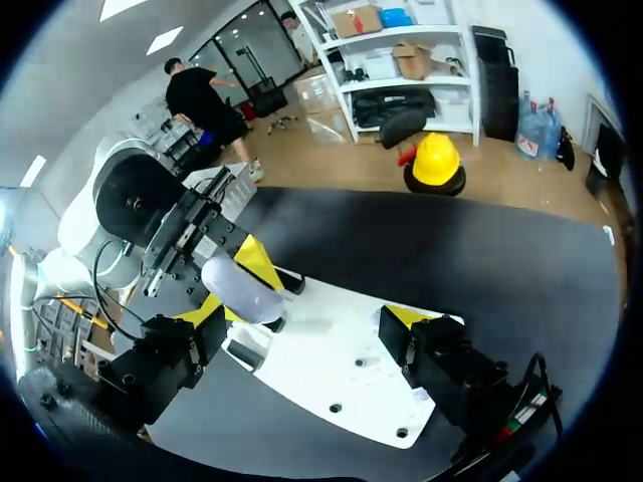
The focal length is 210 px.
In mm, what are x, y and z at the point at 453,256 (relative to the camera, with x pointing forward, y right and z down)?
(231, 187, 29)

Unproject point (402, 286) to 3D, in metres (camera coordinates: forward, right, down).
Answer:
(0.241, 0.115, 0.066)

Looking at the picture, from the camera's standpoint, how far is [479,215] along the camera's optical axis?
0.791 ft

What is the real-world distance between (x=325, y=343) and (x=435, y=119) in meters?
1.933

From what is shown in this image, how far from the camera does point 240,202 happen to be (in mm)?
487

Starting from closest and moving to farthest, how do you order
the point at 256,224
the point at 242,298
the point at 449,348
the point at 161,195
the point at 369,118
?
the point at 449,348
the point at 242,298
the point at 161,195
the point at 256,224
the point at 369,118

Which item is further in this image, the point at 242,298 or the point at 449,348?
the point at 242,298

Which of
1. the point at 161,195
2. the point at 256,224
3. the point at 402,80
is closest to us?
the point at 161,195

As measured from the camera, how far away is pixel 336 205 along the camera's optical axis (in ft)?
1.227

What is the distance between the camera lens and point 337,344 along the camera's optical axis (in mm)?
223

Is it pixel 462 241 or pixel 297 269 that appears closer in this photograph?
pixel 462 241

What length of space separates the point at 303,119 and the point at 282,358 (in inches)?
124.05

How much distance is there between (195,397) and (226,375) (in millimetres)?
91

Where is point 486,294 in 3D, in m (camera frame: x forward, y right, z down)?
(0.181, 0.212, 0.073)

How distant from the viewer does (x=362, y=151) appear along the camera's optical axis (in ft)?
5.754

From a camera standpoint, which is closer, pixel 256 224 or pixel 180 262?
pixel 180 262

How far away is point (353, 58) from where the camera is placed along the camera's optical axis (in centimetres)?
146.4

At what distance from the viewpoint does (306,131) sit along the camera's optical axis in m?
2.474

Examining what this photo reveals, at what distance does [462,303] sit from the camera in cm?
19.2

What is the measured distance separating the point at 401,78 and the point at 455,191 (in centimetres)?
106.5

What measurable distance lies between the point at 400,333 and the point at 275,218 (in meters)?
0.366

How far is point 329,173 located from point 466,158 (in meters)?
1.156

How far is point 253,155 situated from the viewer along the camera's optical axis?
8.758 feet
